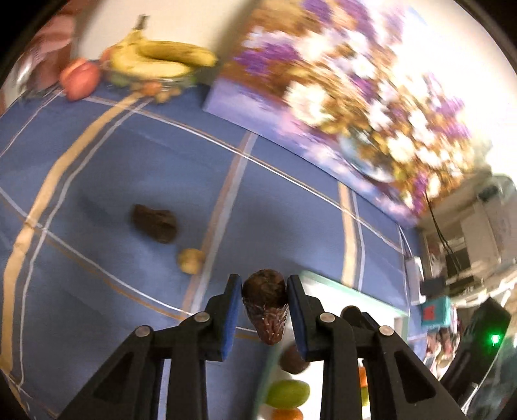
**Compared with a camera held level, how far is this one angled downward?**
53°.

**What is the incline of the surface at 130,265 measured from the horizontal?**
0°.

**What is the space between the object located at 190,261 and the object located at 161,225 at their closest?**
14 millimetres.

